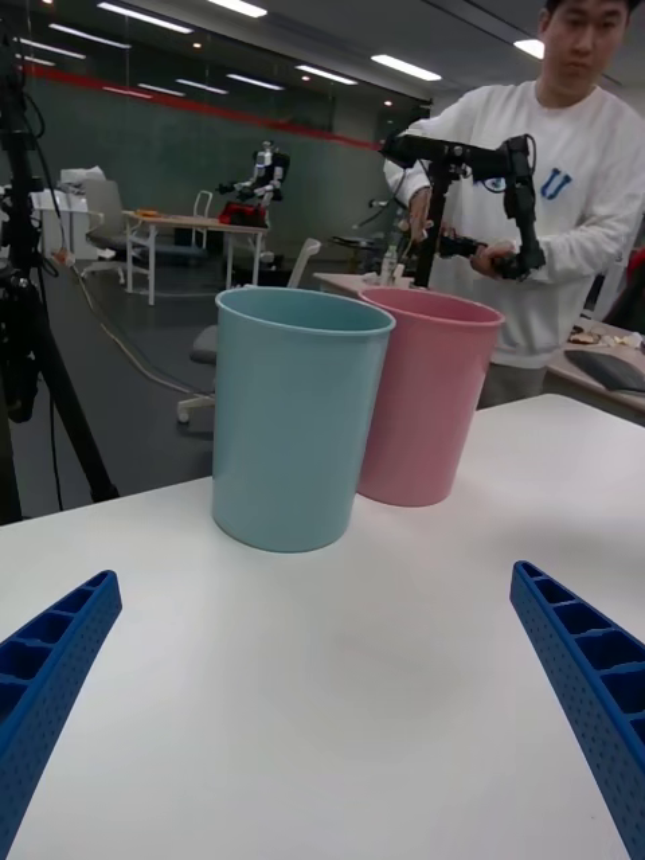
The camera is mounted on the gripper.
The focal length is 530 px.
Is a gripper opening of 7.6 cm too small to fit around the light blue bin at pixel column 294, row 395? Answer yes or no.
yes
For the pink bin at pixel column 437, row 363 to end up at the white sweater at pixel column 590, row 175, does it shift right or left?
right
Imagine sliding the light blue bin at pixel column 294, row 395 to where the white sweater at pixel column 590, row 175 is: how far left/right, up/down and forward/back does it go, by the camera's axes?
right 53.4 cm, up 46.4 cm, forward 60.9 cm
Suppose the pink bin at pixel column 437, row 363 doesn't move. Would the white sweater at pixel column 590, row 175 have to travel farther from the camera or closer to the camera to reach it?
closer
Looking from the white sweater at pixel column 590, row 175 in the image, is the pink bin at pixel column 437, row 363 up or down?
down
